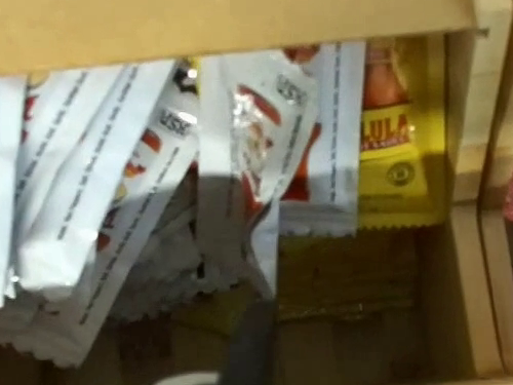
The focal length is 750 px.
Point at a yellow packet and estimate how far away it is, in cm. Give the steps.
Pixel: (403, 118)
Opposite edges: (361, 131), (445, 131)
Size in pixels = 445 − 361 = 84 px
Physical size ≈ 2.5 cm
Depth = focal length × physical size ÷ size in pixels = 750 × 2.5 ÷ 84 = 22.3 cm
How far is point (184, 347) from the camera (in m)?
0.304
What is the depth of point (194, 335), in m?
0.305
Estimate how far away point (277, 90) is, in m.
0.192
